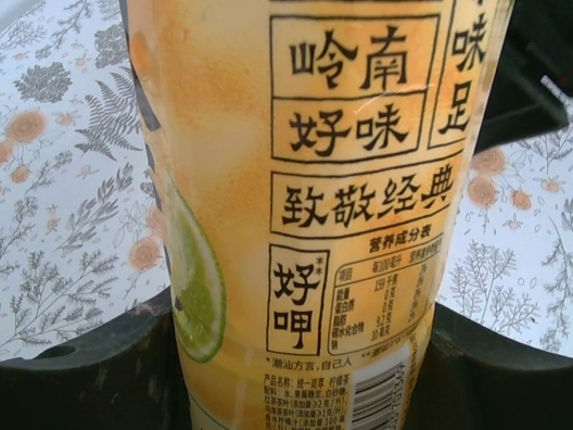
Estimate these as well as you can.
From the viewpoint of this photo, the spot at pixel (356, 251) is 62mm away.
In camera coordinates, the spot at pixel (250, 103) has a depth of 53mm.
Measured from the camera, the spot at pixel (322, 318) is 66mm away.
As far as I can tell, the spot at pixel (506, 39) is 223mm from the camera.
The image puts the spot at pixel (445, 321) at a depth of 93mm.
